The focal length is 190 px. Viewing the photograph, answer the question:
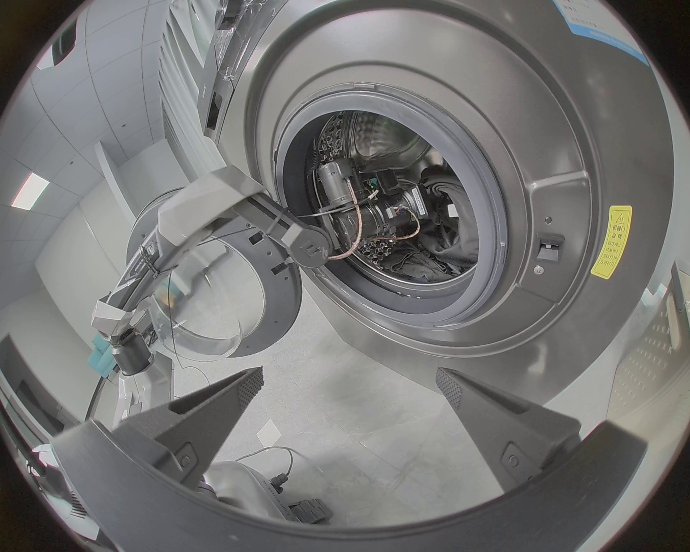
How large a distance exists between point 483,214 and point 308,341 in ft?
2.587

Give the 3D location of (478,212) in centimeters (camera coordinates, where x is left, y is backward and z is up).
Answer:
(-9.9, -11.6, 4.7)

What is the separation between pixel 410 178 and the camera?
0.403 m

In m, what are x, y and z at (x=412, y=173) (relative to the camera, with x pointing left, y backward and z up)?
(-0.157, -0.393, 0.241)

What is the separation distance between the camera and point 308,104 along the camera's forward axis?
0.139 metres

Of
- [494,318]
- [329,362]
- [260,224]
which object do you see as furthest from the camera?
[329,362]

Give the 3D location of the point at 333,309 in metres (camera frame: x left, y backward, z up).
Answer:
(0.033, -0.500, -0.092)

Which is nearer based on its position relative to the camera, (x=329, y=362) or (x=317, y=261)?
(x=317, y=261)

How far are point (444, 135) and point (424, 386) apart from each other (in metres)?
0.555

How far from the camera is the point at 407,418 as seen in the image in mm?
402

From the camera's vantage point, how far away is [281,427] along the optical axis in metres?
0.498

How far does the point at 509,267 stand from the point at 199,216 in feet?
1.040

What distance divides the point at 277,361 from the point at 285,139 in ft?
2.691

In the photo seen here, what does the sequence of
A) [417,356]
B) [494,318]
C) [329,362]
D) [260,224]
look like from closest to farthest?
[494,318], [260,224], [417,356], [329,362]

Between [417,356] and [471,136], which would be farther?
[417,356]

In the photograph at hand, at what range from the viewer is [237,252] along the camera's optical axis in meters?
0.336

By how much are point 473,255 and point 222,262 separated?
443 millimetres

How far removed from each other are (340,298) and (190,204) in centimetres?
33.0

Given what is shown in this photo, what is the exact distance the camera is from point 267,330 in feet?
1.421

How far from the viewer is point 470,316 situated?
192mm

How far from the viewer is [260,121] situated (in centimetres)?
19.2

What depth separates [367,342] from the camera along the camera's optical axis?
1.628 ft

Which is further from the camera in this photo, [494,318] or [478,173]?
[494,318]
